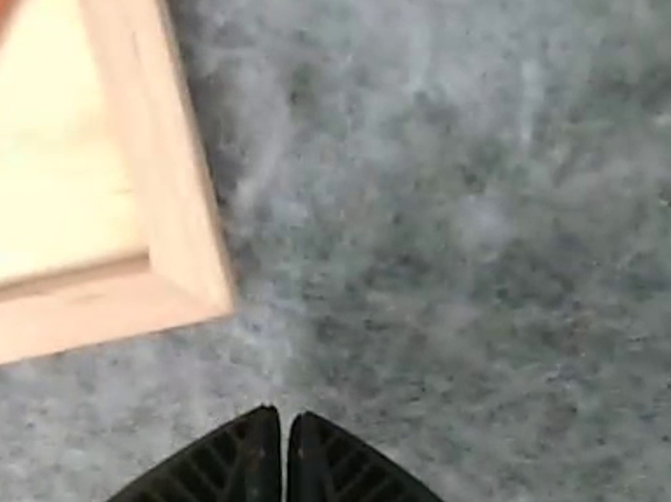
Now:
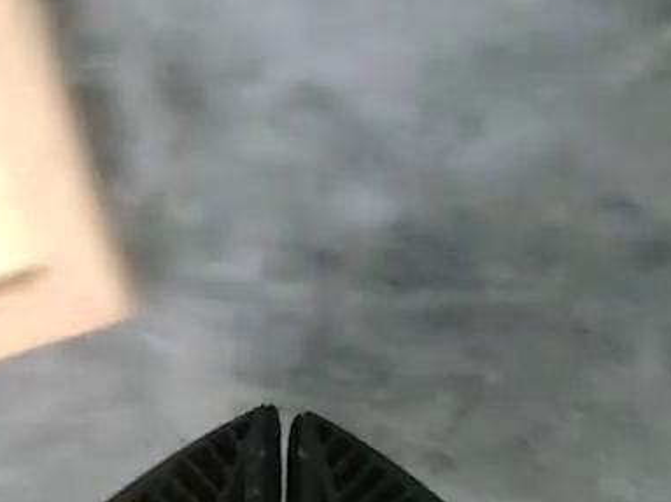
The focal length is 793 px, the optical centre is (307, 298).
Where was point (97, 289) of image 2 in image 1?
[199, 280]
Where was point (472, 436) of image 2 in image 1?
[548, 454]
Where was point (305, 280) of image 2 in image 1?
[401, 289]
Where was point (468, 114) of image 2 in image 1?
[582, 137]
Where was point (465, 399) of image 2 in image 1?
[545, 418]
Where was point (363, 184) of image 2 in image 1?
[469, 198]
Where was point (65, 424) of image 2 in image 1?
[149, 410]
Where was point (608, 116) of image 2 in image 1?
out of view
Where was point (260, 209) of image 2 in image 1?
[364, 215]
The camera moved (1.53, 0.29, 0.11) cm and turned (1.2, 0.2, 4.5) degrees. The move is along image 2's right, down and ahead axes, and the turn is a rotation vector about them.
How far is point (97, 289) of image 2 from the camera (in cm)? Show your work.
Match in image 1: (199, 280)
Lens distortion: small
Corrected for the turn = (199, 280) rotated by (-1.2, -0.2, -4.5) degrees = (196, 305)
Parallax in x = 196 - 97 = 99 px
Pixels from centre = 196 - 307 = -111 px
Depth = (focal length * move right - pixels from centre * move ahead) / parallax = (793 * 1.53 - (-111) * 0.11) / 99 = (1213.29 - (-12.21)) / 99 = 1225.5 / 99 = 12.4 cm
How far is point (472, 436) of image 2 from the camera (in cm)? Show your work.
Match in image 1: (548, 454)
Lens distortion: small
Corrected for the turn = (548, 454) rotated by (-1.2, -0.2, -4.5) degrees = (558, 452)
Parallax in x = 558 - 472 = 86 px
Pixels from centre = 558 - 307 = 251 px
Depth = (focal length * move right - pixels from centre * move ahead) / parallax = (793 * 1.53 - 251 * 0.11) / 86 = (1213.29 - 27.61) / 86 = 1185.68 / 86 = 13.8 cm
